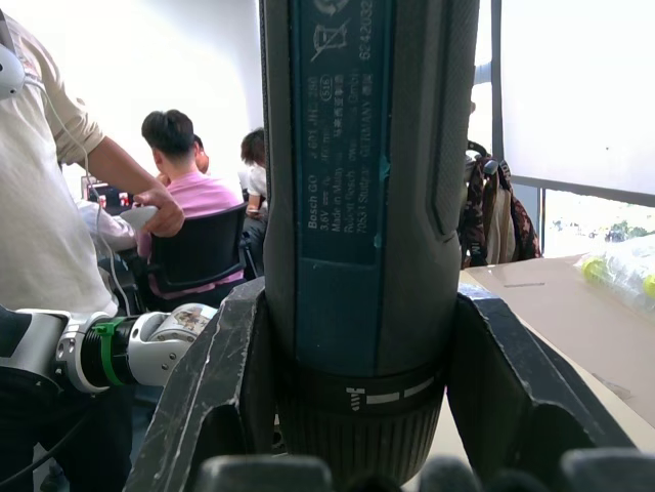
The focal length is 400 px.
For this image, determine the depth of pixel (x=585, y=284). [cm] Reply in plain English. Relative to the camera, pixel (x=585, y=284) sits at a depth of 57.5 cm.
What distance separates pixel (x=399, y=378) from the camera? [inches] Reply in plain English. Looking through the camera, pixel (x=399, y=378) is about 2.9 in away.
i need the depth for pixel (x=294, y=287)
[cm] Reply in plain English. The distance from the camera to pixel (x=294, y=287) is 6.9 cm.
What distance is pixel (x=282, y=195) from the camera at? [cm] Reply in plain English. Pixel (x=282, y=195) sits 6.5 cm from the camera.
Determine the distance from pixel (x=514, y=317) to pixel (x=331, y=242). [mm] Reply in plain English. In the real scene, pixel (x=514, y=317) and pixel (x=331, y=242) are separated by 35 mm, point to point.
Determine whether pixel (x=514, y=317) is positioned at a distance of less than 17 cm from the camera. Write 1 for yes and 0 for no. 1
